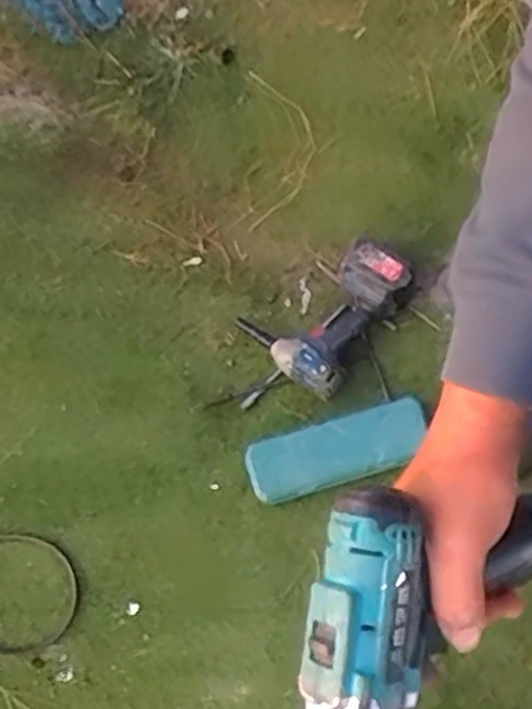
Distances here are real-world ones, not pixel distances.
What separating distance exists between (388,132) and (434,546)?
1213 millimetres

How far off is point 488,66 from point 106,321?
31.97 inches

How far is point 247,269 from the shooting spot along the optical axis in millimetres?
1458

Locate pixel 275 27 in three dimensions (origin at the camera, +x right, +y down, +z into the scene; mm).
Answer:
(24, -586, 1569)

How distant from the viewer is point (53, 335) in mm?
1432

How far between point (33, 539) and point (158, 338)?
1.290ft

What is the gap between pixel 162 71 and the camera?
1606 mm

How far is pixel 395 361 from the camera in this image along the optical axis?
135.4 cm

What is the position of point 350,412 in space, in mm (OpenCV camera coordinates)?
(139, 97, 1314)

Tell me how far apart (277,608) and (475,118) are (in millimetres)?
922

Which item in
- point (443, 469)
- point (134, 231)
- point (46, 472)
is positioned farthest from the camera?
point (134, 231)

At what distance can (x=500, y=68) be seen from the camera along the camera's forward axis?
1.50 m

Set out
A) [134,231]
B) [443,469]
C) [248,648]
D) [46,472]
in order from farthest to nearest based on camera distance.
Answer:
[134,231]
[46,472]
[248,648]
[443,469]

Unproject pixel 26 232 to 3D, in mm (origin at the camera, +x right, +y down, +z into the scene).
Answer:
(-414, -205, 1509)

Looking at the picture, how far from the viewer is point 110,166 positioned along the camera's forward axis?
61.51 inches

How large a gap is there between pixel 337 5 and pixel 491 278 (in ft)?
4.23

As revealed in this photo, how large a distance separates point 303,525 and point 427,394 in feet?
0.99

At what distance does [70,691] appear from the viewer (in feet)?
4.08

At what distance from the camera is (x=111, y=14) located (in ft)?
5.47

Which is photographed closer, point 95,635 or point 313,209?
point 95,635

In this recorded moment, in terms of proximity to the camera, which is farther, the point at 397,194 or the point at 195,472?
the point at 397,194

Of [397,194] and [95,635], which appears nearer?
[95,635]

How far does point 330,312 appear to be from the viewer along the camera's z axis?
143.5 centimetres
